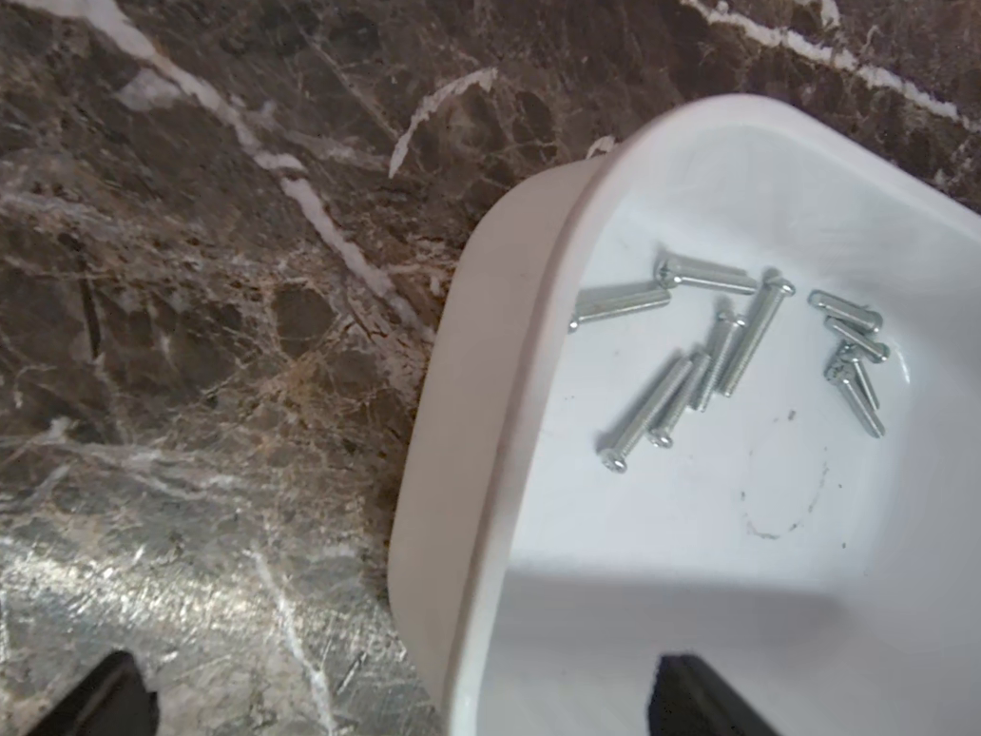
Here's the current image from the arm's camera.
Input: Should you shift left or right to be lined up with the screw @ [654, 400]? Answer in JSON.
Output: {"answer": "right"}
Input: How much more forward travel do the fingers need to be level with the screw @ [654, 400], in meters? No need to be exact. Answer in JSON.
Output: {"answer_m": 0.11}
